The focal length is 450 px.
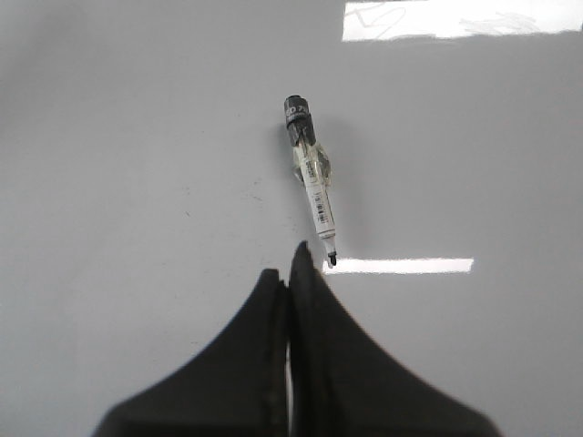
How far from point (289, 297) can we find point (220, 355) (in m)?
0.042

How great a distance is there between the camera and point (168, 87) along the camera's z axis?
1.263ft

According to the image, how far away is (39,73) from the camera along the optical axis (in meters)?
0.387

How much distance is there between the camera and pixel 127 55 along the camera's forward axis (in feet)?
1.283

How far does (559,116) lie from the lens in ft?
1.248

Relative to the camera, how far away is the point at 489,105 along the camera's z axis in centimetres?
38.2

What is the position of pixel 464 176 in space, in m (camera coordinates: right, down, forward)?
(0.141, -0.018, 0.369)

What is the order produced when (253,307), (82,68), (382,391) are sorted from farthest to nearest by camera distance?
(82,68) → (253,307) → (382,391)

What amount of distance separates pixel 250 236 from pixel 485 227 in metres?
0.188

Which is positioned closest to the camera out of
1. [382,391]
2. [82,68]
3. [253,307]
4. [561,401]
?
[382,391]

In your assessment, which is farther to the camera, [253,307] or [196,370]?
[253,307]

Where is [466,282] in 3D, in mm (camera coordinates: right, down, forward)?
(136, 66, 350)

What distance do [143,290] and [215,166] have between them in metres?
0.113

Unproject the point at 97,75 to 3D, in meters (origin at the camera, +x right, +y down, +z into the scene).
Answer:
(-0.167, -0.106, 0.387)

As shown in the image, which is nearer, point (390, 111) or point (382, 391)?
point (382, 391)

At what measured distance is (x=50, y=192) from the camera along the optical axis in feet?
1.196

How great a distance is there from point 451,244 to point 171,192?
0.751 ft

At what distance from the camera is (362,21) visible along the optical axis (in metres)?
0.399

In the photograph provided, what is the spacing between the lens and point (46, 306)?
1.132 ft

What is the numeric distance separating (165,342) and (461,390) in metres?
0.223

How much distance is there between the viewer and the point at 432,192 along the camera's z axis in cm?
36.6

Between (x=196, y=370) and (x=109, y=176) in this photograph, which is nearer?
(x=196, y=370)

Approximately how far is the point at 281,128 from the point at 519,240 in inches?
8.36
